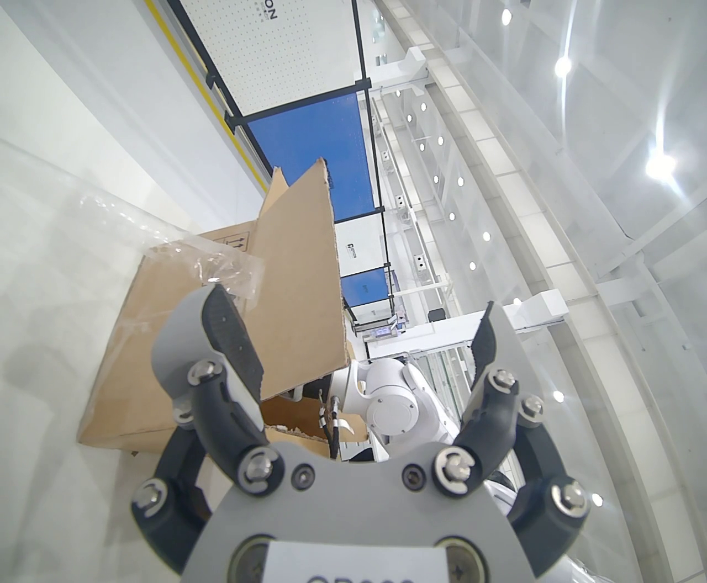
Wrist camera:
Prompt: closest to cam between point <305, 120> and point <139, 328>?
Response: point <139, 328>

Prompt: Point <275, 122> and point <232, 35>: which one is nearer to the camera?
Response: point <232, 35>

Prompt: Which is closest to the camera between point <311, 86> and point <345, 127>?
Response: point <311, 86>

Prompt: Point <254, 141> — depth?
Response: 2.23 m

